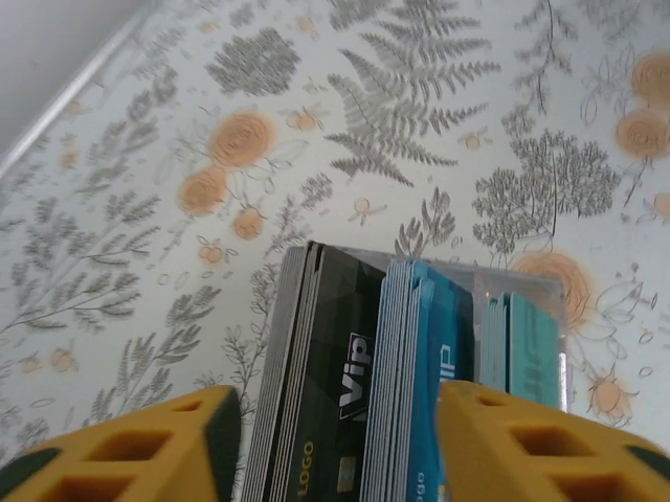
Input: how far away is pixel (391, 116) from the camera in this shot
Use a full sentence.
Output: The camera sees pixel (391, 116) at a depth of 24.8 cm.
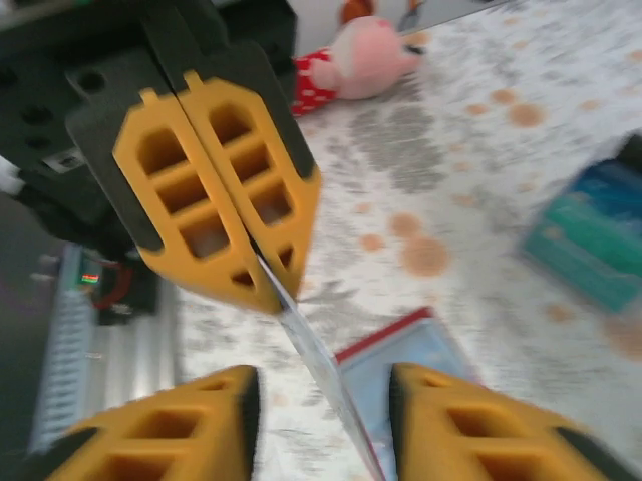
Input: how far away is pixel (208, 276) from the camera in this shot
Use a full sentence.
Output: The camera sees pixel (208, 276) at a depth of 10.1 cm.
